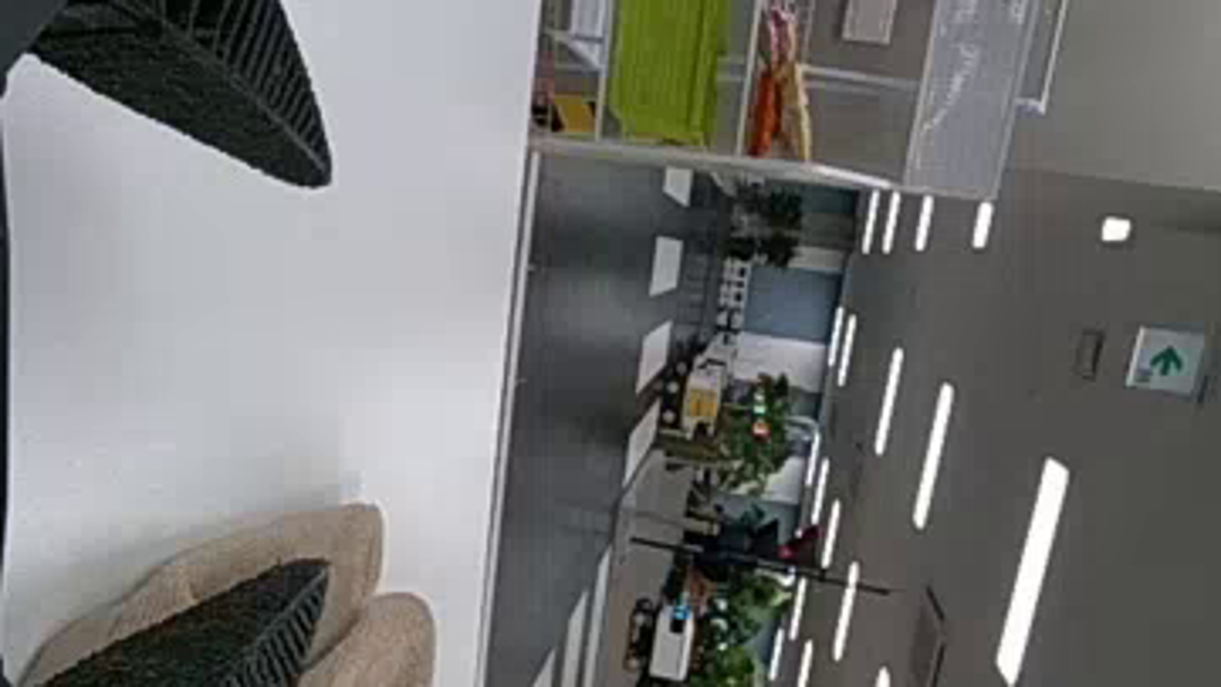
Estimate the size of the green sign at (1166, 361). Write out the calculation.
Actual size ≈ 22.8 cm
Opposite edges: (1161, 389), (1173, 329)
Size in pixels = sqrt((1173 - 1161)^2 + (389 - 329)^2) = 61 px
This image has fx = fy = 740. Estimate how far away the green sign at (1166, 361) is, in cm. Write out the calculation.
Depth = focal length * actual size / size in pixels = 740 * 22.8 / 61 = 276.6 cm
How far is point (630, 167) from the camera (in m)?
5.074
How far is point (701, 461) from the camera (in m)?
8.972
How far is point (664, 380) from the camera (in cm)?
887.6
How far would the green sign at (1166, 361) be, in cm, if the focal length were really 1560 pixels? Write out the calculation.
Depth = focal length * actual size / size in pixels = 1560 * 22.8 / 61 = 583.1 cm
